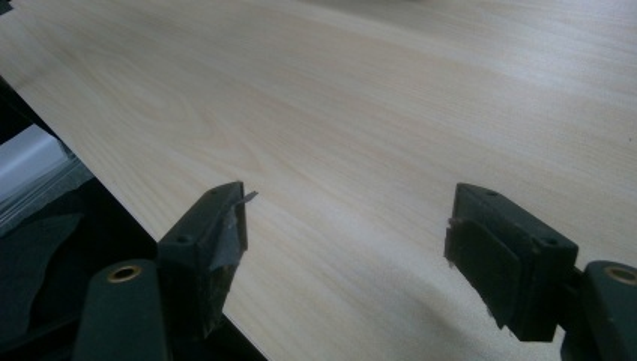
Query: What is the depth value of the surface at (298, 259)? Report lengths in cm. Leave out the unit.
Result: 14.8
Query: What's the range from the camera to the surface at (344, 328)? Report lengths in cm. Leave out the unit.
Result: 12.8
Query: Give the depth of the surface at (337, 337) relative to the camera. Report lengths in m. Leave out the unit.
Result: 0.127
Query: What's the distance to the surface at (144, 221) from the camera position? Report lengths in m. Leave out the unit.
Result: 0.176
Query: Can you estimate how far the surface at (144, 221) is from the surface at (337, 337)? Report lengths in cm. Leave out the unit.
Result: 11.9
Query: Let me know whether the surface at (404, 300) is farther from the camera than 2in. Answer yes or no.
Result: yes
